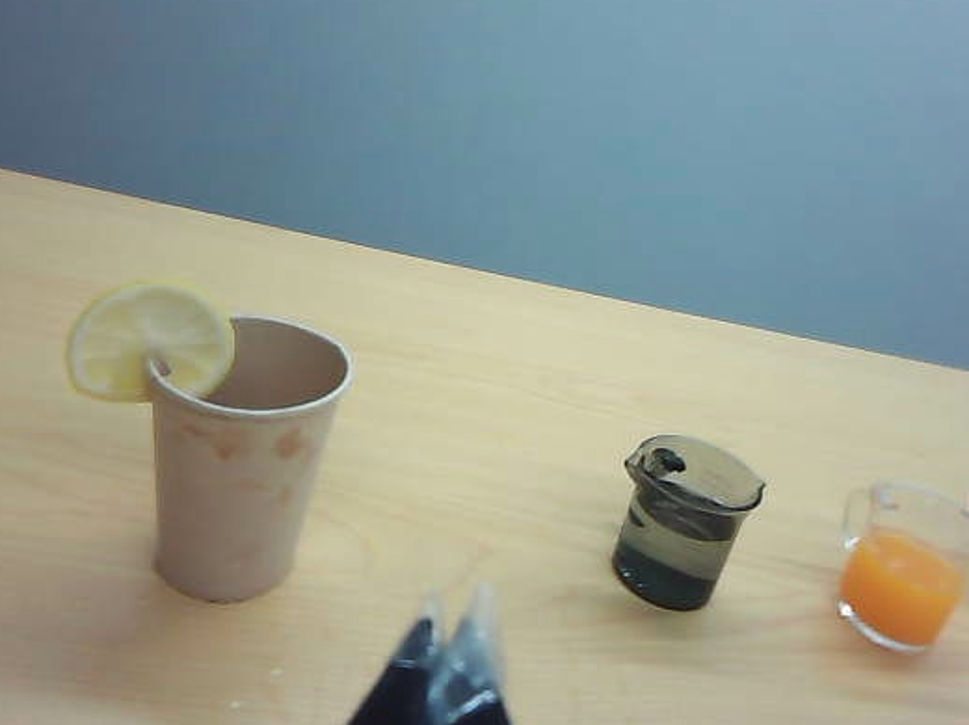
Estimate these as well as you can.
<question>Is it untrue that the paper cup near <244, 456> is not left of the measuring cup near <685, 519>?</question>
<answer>yes</answer>
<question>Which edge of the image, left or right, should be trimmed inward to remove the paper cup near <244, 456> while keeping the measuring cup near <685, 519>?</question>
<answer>left</answer>
